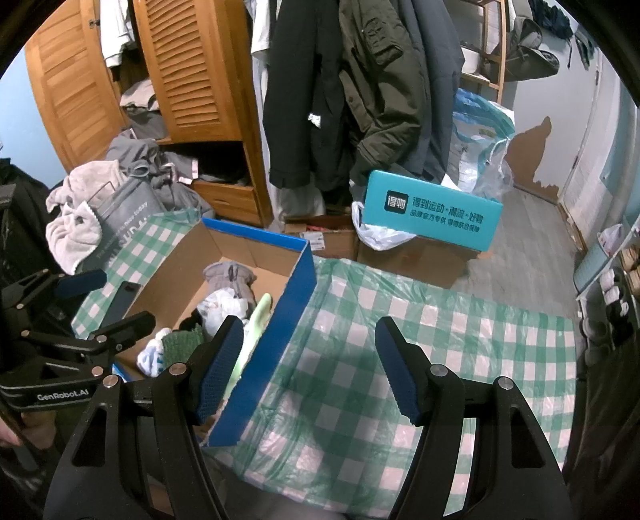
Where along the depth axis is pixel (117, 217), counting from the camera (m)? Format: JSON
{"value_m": 0.541}
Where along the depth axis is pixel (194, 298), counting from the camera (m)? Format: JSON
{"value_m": 0.446}
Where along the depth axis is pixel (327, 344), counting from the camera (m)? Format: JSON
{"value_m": 0.364}
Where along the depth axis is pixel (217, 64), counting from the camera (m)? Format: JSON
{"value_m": 0.524}
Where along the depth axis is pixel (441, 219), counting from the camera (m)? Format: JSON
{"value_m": 0.522}
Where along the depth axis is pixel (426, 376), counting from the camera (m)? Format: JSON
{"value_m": 0.067}
